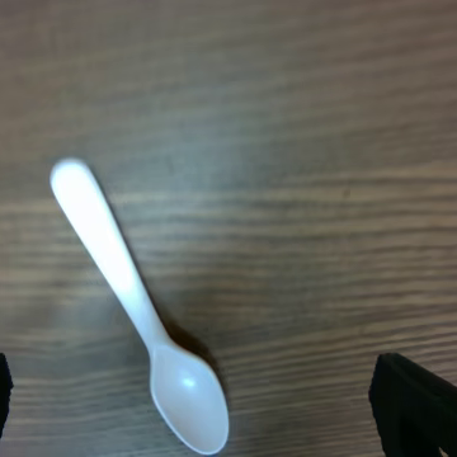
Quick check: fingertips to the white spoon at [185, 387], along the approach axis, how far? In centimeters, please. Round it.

8 centimeters or so.

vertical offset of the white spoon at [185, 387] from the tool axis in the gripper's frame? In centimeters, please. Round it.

Shift 8 centimeters down.

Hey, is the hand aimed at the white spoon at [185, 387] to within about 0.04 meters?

nope

